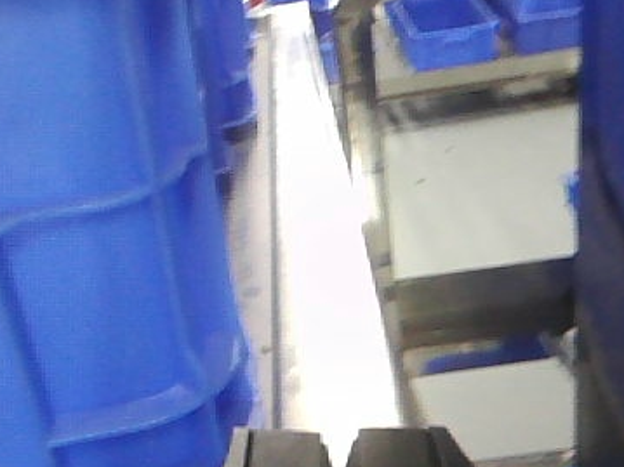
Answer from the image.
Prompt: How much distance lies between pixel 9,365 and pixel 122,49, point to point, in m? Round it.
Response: 0.08 m.

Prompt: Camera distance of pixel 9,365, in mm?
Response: 212 mm.

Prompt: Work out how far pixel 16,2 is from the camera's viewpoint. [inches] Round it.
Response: 7 in.

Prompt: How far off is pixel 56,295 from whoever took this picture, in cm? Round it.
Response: 21 cm.

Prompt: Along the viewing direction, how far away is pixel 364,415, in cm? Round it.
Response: 27 cm.

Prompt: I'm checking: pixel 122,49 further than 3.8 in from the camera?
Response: Yes.

